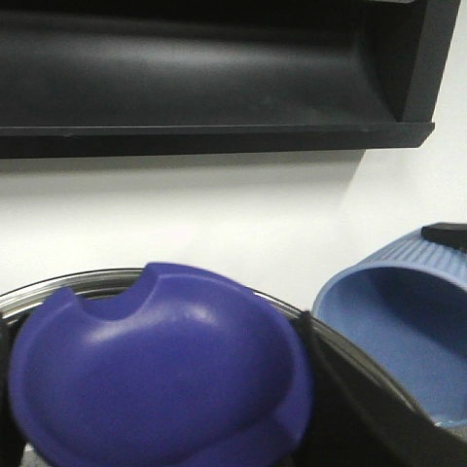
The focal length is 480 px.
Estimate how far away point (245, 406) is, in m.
0.092
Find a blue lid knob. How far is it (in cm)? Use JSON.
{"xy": [179, 370], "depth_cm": 9.5}
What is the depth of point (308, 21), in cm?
40.3
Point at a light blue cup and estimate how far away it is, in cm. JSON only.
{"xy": [404, 304], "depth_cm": 26.8}
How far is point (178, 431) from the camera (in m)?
0.089
